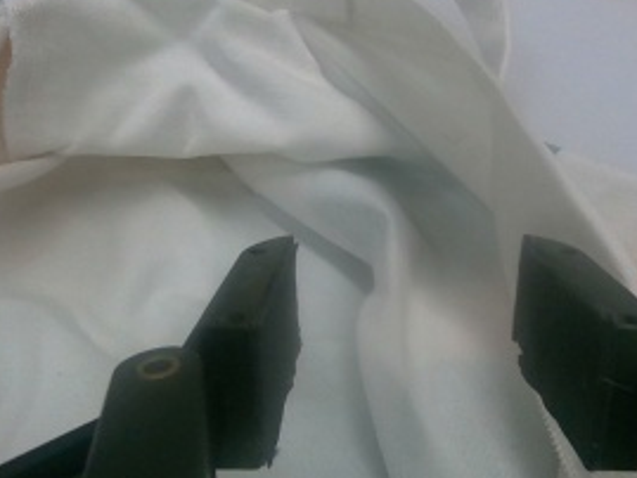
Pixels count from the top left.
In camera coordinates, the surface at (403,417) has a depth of 6.1 in.
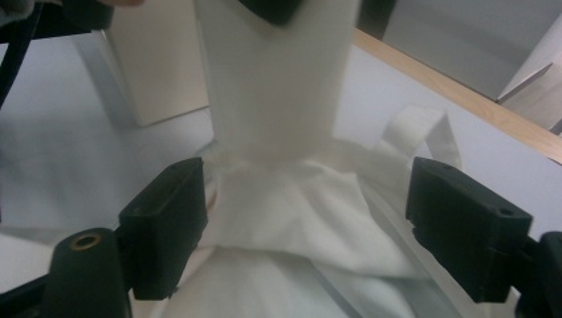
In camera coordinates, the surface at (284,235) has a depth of 7.6 in.
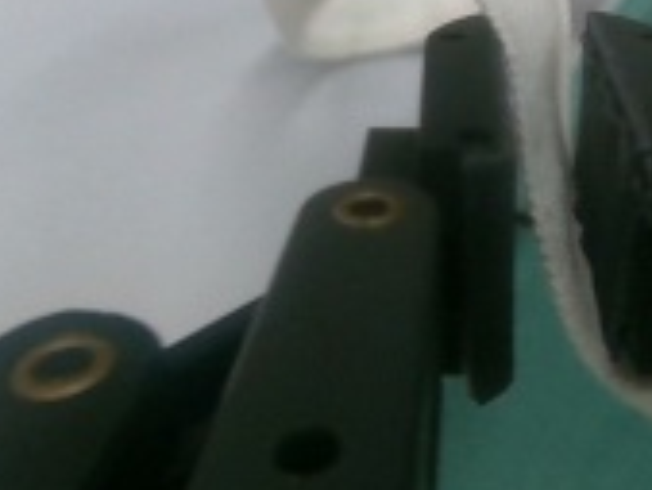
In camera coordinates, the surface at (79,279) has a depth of 8.4 in.
